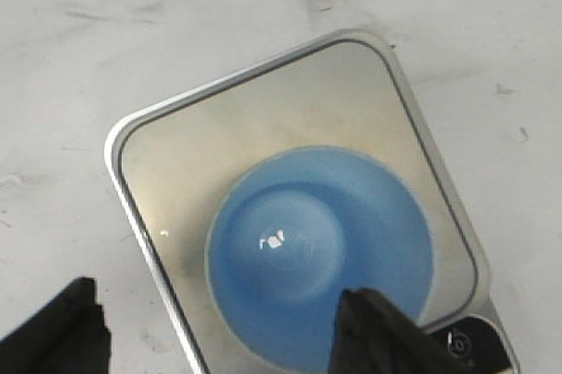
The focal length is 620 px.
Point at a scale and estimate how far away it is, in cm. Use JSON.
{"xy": [331, 99], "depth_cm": 28.8}
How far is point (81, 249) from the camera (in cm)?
31.4
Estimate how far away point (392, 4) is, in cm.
33.1
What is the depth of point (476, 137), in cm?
33.0
